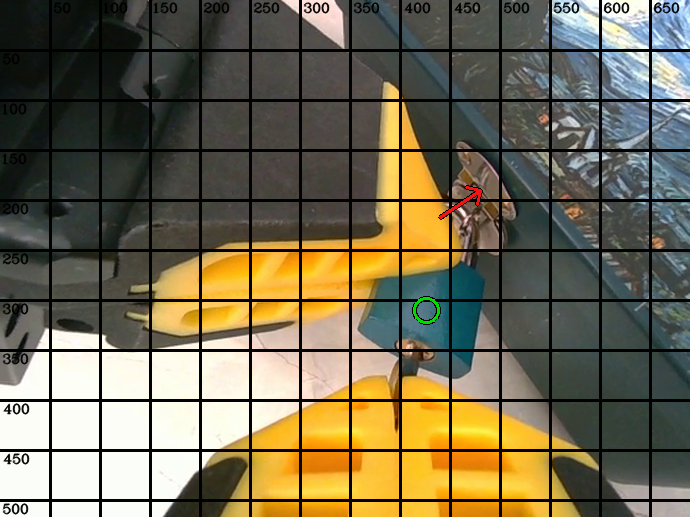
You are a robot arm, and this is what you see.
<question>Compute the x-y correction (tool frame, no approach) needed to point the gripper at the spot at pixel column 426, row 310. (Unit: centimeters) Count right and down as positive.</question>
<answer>0.6, -1.3</answer>
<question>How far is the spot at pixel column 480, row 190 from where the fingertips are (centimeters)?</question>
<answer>5.6</answer>
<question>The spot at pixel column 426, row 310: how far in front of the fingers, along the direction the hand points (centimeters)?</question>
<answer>1.3</answer>
